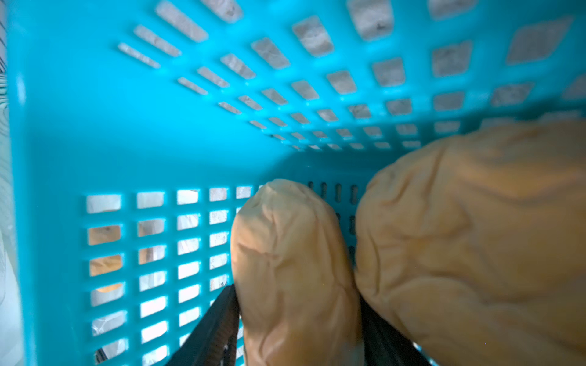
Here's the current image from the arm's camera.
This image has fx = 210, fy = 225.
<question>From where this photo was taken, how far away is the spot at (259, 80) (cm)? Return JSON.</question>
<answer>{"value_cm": 6.5}</answer>
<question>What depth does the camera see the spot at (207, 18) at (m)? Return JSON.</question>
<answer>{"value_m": 0.049}</answer>
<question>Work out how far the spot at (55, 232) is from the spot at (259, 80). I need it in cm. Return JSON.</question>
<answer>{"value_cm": 8.3}</answer>
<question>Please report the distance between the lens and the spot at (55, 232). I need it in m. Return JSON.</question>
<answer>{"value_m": 0.069}</answer>
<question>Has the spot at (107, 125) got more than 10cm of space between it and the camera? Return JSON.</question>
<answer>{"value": false}</answer>
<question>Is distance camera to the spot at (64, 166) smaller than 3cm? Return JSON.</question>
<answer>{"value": false}</answer>
